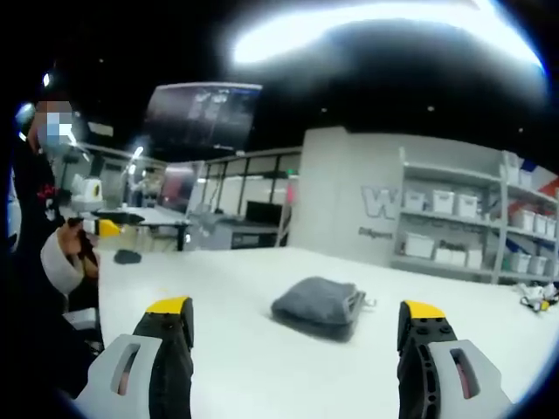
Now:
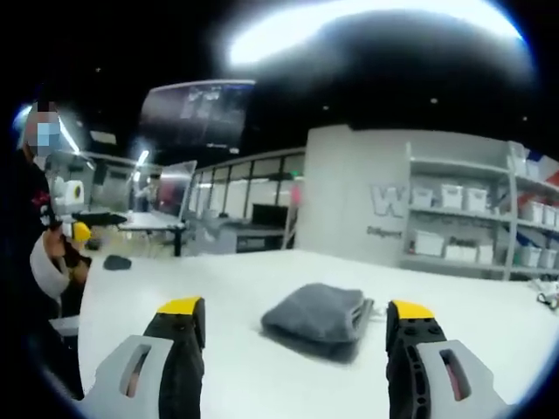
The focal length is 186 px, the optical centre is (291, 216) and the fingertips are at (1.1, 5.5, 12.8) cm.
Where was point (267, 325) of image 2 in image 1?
[277, 310]
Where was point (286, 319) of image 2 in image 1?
[293, 305]
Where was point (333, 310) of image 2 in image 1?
[331, 298]
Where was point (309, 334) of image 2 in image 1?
[313, 318]
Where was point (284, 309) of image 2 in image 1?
[290, 297]
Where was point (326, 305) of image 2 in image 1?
[325, 294]
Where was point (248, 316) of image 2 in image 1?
[254, 305]
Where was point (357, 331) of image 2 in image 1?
[352, 315]
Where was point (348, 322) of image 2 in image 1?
[345, 307]
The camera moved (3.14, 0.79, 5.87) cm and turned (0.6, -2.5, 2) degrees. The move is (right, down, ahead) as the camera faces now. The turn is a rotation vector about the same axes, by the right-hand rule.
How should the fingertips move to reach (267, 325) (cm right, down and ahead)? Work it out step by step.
In image 1: (277, 310)
Lens distortion: too large to triangulate
Depth by eye ≈ 27.6 cm
Right of the camera ≈ -4.1 cm
Down from the camera ≈ 18.5 cm
Offset = (right, down, depth) - fingertips = (-4.1, 18.5, 27.6) - (1.1, 5.5, 12.8) = (-5.2, 13.0, 14.8) cm
Between the fingers? no
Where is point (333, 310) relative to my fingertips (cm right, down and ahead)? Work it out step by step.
In image 1: (331, 298)
Lens distortion: large, but it mostly cancels out here
With the camera's turn undone = (331, 298) rotated by (-0.6, 2.5, -2) degrees = (343, 300)
Shift in x = 343 - 333 = 10 px
Pixels from centre = 343 - 291 = 52 px
Depth = (focal length · move right - pixels from centre · move ahead) / shift = (186 · 3.14 - 52 · 5.87) / 10 = (584.04 - 305.24) / 10 = 278.8 / 10 = 27.9 cm
Right of the camera ≈ 6.9 cm
Down from the camera ≈ 15.7 cm
Offset = (right, down, depth) - fingertips = (6.9, 15.7, 27.9) - (1.1, 5.5, 12.8) = (5.8, 10.2, 15.1) cm
Between the fingers? no
